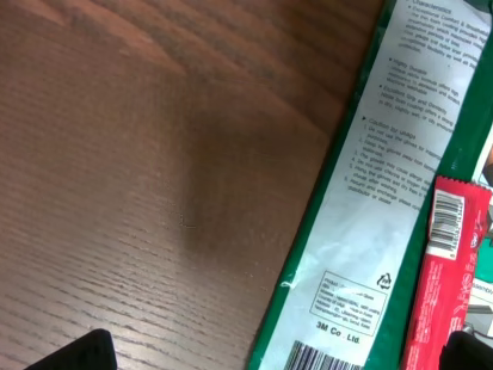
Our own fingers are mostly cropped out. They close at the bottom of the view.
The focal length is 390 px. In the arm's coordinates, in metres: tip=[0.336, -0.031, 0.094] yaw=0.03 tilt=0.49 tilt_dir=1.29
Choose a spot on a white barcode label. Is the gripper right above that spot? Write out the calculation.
White barcode label: at (448, 202)
Going straight down, the gripper lands at: (240, 282)
Offset right in the picture ≈ 0.102 m
Offset up in the picture ≈ 0.042 m
Picture right, in the arm's axes = (cos(yaw), sin(yaw)) = (cos(0.03), sin(0.03)) = (1.000, 0.030)
Picture up, in the arm's axes = (-sin(yaw), cos(yaw)) = (-0.030, 1.000)
Move = offset right × picture right + offset up × picture up = 0.102 × (1.000, 0.030) + 0.042 × (-0.030, 1.000) = (0.101, 0.045) m
Goal = tip + move = (0.336, -0.031) + (0.101, 0.045) = (0.437, 0.014) m
Distance to move = √(0.101² + 0.045²) = 0.111 m
Lined up (within 0.02 m)? 0.111 ≥ 0.02, so no
